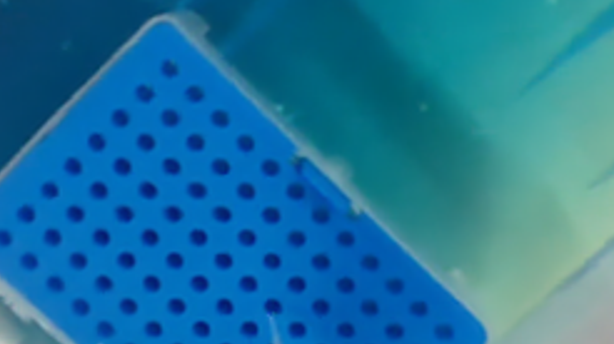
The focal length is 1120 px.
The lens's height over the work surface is 0.31 meters.
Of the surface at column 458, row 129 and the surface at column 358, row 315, the surface at column 358, row 315 is higher.
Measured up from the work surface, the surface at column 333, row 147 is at 0.00 meters.
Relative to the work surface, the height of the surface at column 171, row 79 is 0.03 meters.
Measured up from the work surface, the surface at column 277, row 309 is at 0.03 meters.
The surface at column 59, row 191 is 0.03 meters above the work surface.
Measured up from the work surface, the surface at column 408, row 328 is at 0.03 meters.
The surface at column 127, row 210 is 0.03 meters above the work surface.
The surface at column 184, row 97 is 0.03 meters above the work surface.
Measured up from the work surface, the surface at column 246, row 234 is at 0.03 meters.
